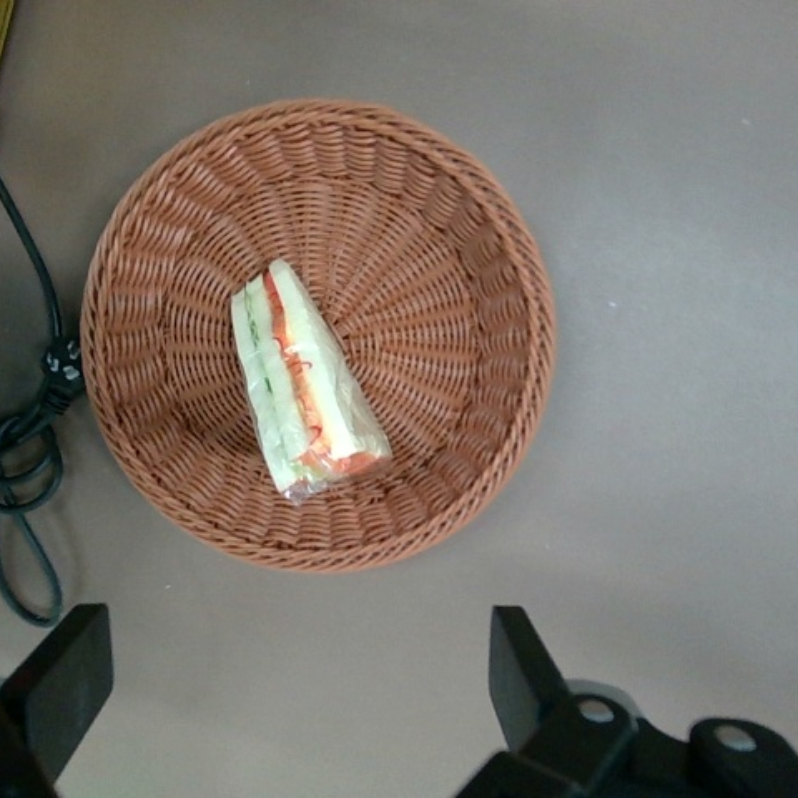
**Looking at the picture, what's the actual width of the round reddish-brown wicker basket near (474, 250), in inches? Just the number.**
11.5

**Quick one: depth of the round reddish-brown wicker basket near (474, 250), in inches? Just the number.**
16.2

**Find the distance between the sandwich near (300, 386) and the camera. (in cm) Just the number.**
35.8

